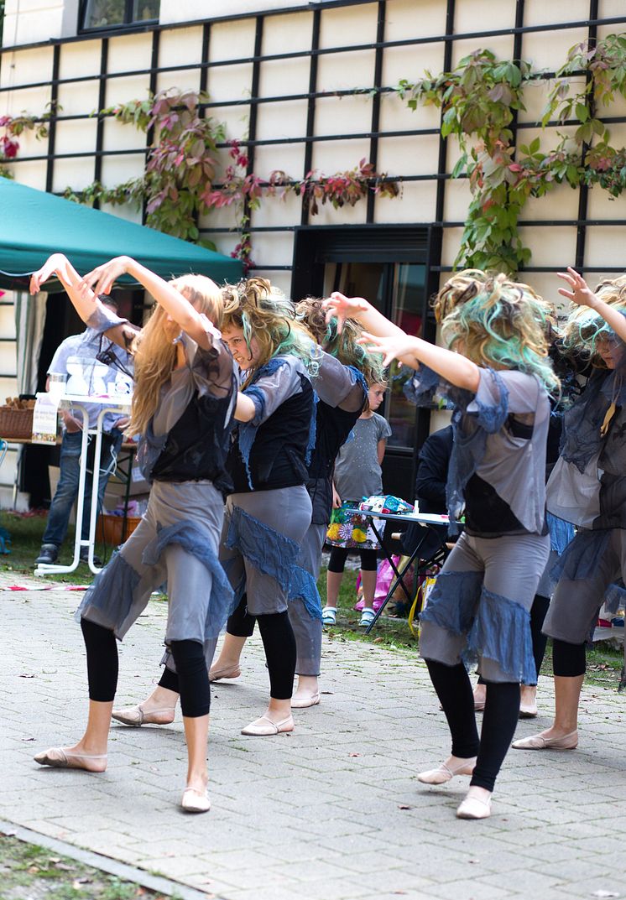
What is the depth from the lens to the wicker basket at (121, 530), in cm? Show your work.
Opposite edges: (97, 521), (140, 521)
True size parallel to the image plane ≈ 36.6 cm
Size in pixels = 140 - 97 = 43 px
Focal length ≈ 1310 px
Depth = focal length × true size / size in pixels = 1310 × 36.6 / 43 = 1115.0 cm
